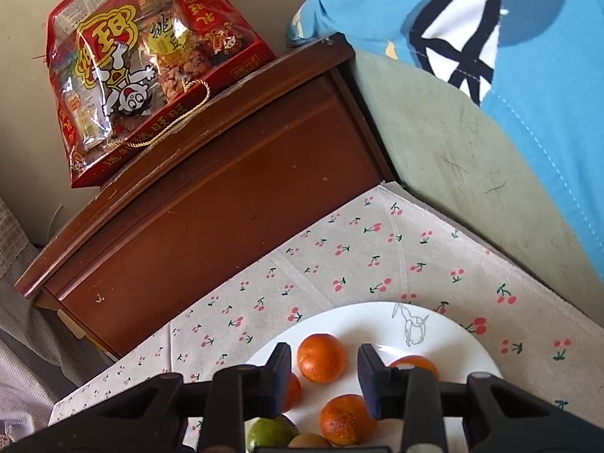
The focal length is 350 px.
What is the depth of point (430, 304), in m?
0.229
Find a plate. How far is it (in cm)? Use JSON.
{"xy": [458, 336], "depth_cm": 18.5}
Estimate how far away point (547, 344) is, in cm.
15.8
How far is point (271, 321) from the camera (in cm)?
30.0
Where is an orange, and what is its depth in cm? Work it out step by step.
Pixel: (320, 365)
Edge pixels: (321, 333), (321, 384)
Span in pixels = 384 − 333 = 51 px
True span ≈ 3.3 cm
Depth = focal length × true span / span in pixels = 350 × 3.3 / 51 = 22.6 cm
